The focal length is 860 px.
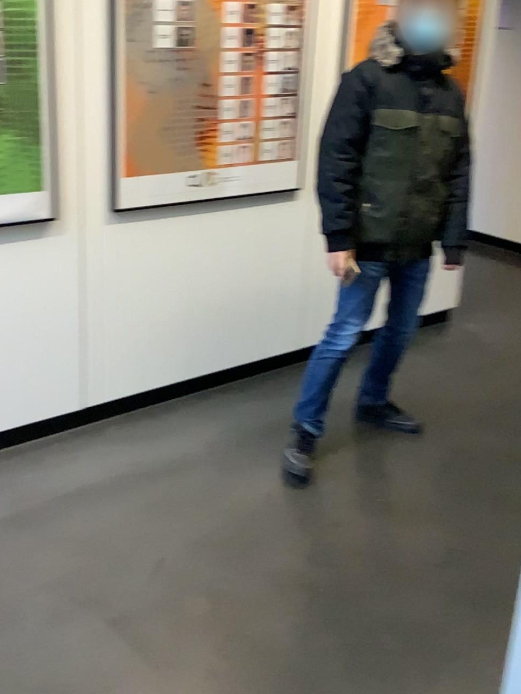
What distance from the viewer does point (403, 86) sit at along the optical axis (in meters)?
2.84

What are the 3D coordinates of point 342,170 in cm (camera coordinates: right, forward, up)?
(28, 291, 60)

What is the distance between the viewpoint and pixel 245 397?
3.71m

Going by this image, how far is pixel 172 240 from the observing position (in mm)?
3373

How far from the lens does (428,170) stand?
2910 mm

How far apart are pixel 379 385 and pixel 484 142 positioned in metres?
1.81

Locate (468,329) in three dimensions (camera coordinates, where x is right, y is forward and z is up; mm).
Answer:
(1088, 4537, 95)

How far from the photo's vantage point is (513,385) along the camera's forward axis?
3.90 m

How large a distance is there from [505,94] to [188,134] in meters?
1.87

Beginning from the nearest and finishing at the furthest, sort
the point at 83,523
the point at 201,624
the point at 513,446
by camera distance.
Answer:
the point at 201,624 < the point at 83,523 < the point at 513,446

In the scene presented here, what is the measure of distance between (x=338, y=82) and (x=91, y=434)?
5.23 ft

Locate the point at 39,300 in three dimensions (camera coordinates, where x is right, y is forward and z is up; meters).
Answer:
(-0.79, 3.07, 0.17)

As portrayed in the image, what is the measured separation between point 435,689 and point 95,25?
2.25 meters

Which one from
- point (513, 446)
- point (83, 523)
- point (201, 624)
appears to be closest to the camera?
point (201, 624)

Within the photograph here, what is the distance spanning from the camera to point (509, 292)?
16.5ft

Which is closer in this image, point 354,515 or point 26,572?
point 26,572

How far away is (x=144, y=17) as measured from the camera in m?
2.95

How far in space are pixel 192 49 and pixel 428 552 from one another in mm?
1925

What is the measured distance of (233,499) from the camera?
296 cm

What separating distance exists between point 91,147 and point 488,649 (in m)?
2.00

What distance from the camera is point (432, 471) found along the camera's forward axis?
3.20 meters

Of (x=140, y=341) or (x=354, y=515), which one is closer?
(x=354, y=515)
